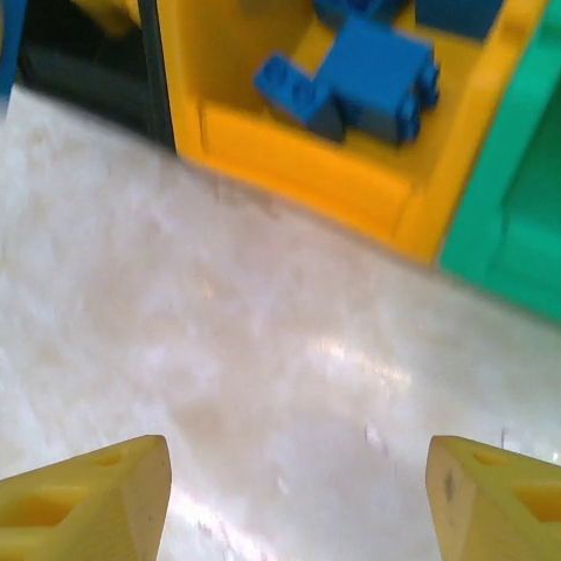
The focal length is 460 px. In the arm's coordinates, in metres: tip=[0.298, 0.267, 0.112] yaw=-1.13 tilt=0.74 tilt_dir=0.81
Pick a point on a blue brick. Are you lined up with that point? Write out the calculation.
Blue brick: pixel (380, 73)
Where the gripper would land if it went straight down: (374, 426)
Offset right in the image ≈ 0.014 m
Offset up in the image ≈ 0.135 m
Image right, in the arm's axes = (cos(yaw), sin(yaw)) = (cos(-1.13), sin(-1.13)) = (0.427, -0.904)
Image up, in the arm's axes = (-sin(yaw), cos(yaw)) = (0.904, 0.427)
Move = offset right × image right + offset up × image up = 0.014 × (0.427, -0.904) + 0.135 × (0.904, 0.427) = (0.128, 0.045) m
New position = tip + move = (0.298, 0.267) + (0.128, 0.045) = (0.426, 0.312) m
Length of the move = √(0.128² + 0.045²) = 0.136 m
Lined up (within 0.02 m)? 0.136 ≥ 0.02, so no
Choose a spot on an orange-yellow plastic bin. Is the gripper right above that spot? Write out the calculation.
Orange-yellow plastic bin: pixel (393, 193)
Where the gripper would land if it went straight down: (374, 426)
Offset right in the image ≈ 0.017 m
Offset up in the image ≈ 0.080 m
Image right, in the arm's axes = (cos(yaw), sin(yaw)) = (cos(-1.13), sin(-1.13)) = (0.427, -0.904)
Image up, in the arm's axes = (-sin(yaw), cos(yaw)) = (0.904, 0.427)
Move = offset right × image right + offset up × image up = 0.017 × (0.427, -0.904) + 0.080 × (0.904, 0.427) = (0.080, 0.019) m
New position = tip + move = (0.298, 0.267) + (0.080, 0.019) = (0.378, 0.286) m
Length of the move = √(0.080² + 0.019²) = 0.082 m
Lined up (within 0.02 m)? 0.082 ≥ 0.02, so no
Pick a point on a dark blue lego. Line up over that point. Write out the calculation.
Dark blue lego: pixel (307, 99)
Where the gripper would land if it went straight down: (374, 426)
Offset right in the image ≈ -0.014 m
Offset up in the image ≈ 0.124 m
Image right, in the arm's axes = (cos(yaw), sin(yaw)) = (cos(-1.13), sin(-1.13)) = (0.427, -0.904)
Image up, in the arm's axes = (-sin(yaw), cos(yaw)) = (0.904, 0.427)
Move = offset right × image right + offset up × image up = -0.014 × (0.427, -0.904) + 0.124 × (0.904, 0.427) = (0.106, 0.066) m
New position = tip + move = (0.298, 0.267) + (0.106, 0.066) = (0.404, 0.333) m
Length of the move = √(0.106² + 0.066²) = 0.125 m
Lined up to begin with (within 0.02 m)? 0.125 ≥ 0.02, so no
